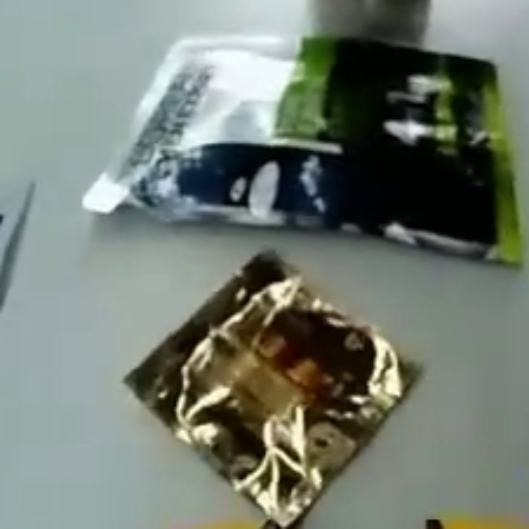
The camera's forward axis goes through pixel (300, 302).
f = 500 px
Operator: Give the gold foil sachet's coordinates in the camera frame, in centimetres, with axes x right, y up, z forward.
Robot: (-1.8, -2.0, 14.2)
